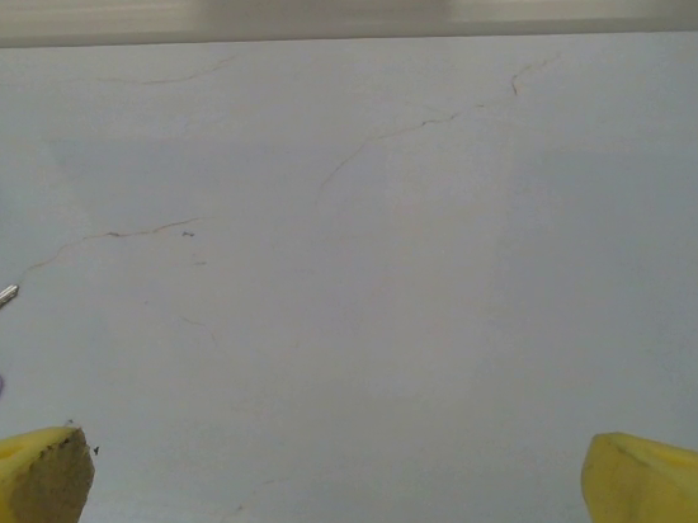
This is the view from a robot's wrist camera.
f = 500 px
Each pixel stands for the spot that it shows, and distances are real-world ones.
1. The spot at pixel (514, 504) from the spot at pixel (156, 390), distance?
roughly 136mm
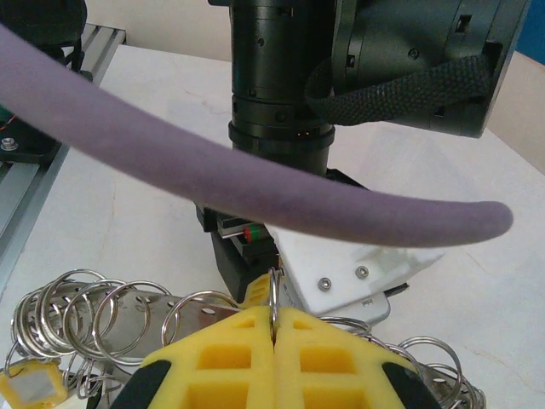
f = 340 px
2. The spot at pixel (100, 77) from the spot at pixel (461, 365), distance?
roughly 537mm
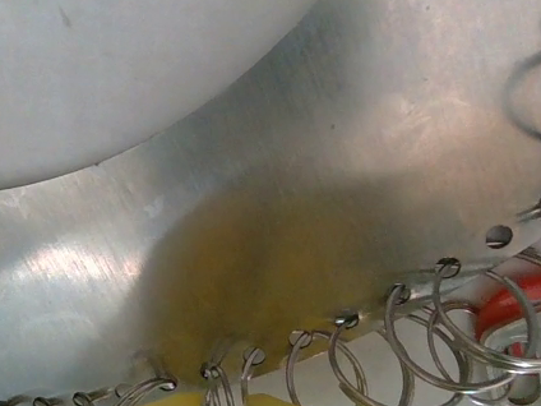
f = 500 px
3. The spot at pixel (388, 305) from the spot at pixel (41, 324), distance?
roughly 70mm
